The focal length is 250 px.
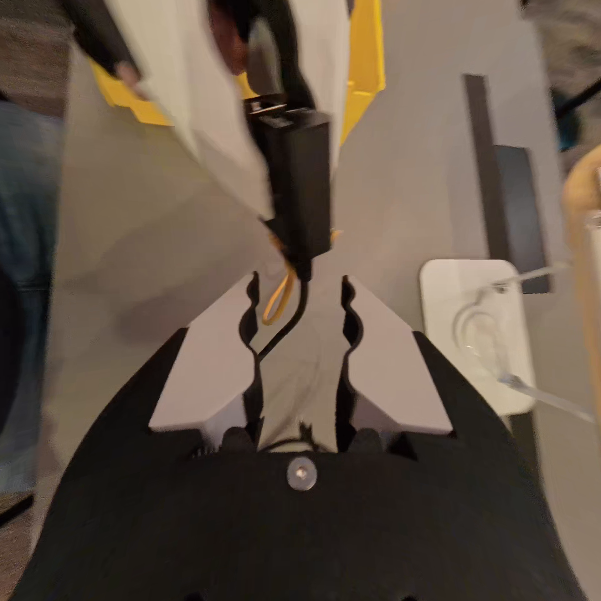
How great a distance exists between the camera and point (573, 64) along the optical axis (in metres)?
1.546

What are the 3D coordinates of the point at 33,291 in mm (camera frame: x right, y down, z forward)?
(-316, -11, 298)

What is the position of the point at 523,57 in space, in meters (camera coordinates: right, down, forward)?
(0.415, -0.452, 0.468)

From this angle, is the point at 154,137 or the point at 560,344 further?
the point at 560,344

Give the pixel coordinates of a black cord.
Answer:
(292, 322)

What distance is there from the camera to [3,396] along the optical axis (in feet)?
0.870

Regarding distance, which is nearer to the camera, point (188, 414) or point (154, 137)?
point (188, 414)

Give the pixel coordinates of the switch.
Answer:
(299, 182)

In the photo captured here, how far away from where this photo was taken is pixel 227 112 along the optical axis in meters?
0.081

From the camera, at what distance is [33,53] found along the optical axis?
3.178ft

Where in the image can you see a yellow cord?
[276, 305]

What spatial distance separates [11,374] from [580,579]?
2.543ft

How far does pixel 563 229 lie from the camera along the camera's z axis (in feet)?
1.418

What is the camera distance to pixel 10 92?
94.0 cm

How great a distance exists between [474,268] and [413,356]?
0.381 meters

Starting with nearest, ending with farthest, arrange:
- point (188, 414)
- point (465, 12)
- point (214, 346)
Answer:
point (188, 414)
point (214, 346)
point (465, 12)

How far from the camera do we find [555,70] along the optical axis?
1508 millimetres

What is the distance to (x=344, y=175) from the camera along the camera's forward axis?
0.363 m

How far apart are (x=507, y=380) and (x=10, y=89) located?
1742 millimetres

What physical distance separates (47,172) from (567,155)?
225.9 centimetres
